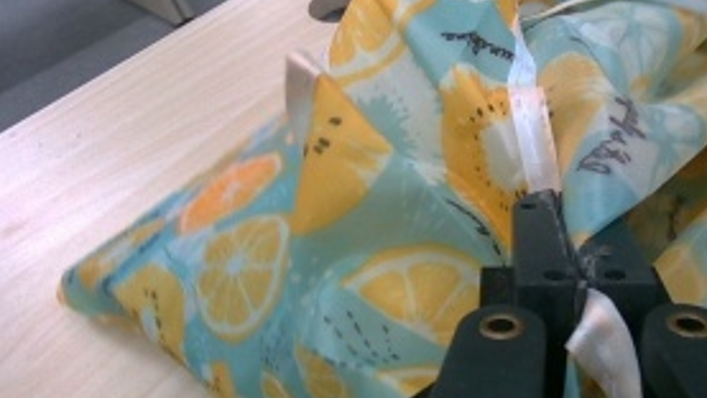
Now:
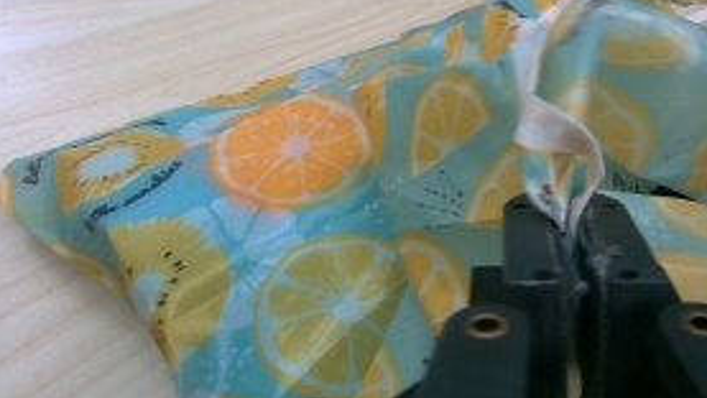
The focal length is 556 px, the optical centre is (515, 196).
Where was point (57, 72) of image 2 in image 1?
[89, 251]
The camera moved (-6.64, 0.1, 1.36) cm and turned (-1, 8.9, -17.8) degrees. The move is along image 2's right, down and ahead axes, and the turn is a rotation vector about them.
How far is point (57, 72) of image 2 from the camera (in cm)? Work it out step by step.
Same point in image 1: (89, 251)
Lens distortion: small
Without the rotation = (89, 251) rotated by (1, -8.9, 17.8) degrees = (-61, 81)
Disparity in x = -61 - 57 = -118 px
Pixels from centre = -61 - 515 = -576 px
Depth = (focal length · move right - pixels from centre · move ahead) / disparity = (556 · (-6.64) - (-576) · 1.36) / (-118) = (-3691.84 - (-783.36)) / (-118) = -2908.48 / (-118) = 24.6 cm
